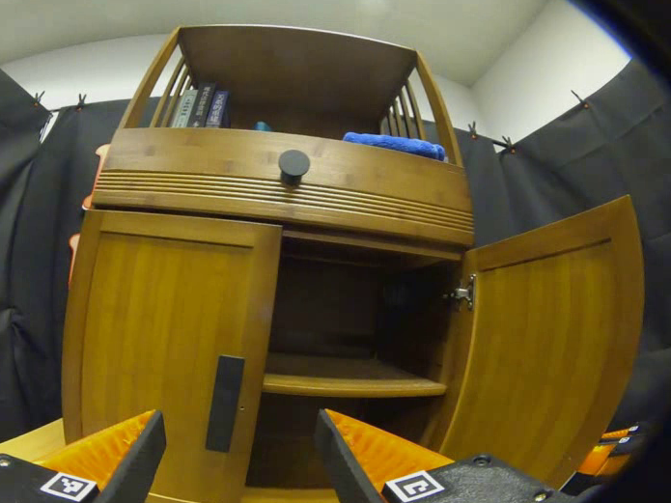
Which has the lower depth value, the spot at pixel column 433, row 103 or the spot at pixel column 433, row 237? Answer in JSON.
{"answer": "spot at pixel column 433, row 237"}
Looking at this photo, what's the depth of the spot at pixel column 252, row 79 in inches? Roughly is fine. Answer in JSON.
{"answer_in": 28}
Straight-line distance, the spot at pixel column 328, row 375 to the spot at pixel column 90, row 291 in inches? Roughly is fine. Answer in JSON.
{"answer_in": 15}
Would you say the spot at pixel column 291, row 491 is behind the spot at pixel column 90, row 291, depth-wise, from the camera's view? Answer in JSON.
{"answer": true}
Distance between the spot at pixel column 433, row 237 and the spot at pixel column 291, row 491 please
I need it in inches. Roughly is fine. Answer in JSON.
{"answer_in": 21}
